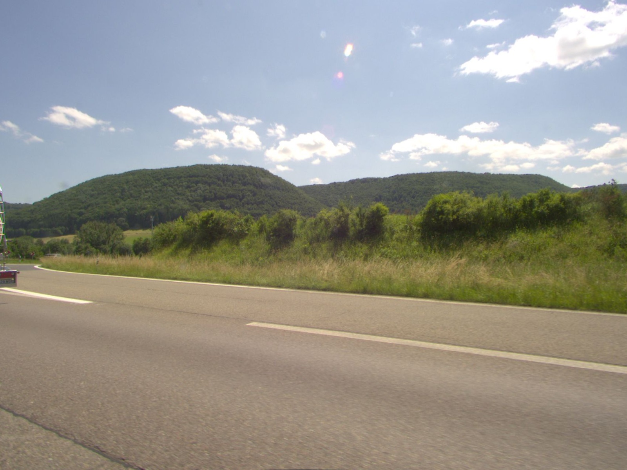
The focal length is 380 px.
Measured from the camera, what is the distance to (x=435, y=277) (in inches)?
513

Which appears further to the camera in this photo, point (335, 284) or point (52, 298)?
point (335, 284)

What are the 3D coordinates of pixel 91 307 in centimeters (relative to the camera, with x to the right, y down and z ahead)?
(-553, 174, 939)

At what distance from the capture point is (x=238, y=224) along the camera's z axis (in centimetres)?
3765

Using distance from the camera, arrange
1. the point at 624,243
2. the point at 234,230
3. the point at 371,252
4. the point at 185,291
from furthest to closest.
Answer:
the point at 234,230 → the point at 371,252 → the point at 624,243 → the point at 185,291

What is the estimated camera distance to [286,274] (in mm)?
16308

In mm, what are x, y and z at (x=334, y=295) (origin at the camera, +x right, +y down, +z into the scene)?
(674, 1873, 12406)

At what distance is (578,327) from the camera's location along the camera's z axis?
7.39 meters

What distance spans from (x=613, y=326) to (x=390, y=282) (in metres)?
6.43

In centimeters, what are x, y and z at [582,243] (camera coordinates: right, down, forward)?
(1541, 48, 2260)

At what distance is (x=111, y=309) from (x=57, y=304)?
2.20m

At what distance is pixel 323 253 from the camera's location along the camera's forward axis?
29772 millimetres

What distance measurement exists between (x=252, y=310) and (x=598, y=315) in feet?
26.0

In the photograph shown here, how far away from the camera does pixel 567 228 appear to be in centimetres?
2401

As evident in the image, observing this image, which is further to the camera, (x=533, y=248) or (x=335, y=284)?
(x=533, y=248)

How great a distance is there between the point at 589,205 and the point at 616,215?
1.80 m

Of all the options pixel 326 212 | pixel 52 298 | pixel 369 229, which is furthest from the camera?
pixel 326 212

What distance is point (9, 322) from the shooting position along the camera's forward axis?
24.5 feet

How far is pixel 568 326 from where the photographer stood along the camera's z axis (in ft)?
24.6

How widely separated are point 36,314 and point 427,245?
23.0m

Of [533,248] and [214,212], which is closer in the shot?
[533,248]

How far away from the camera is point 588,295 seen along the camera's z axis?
32.4ft

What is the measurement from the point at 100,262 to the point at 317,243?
52.0 ft
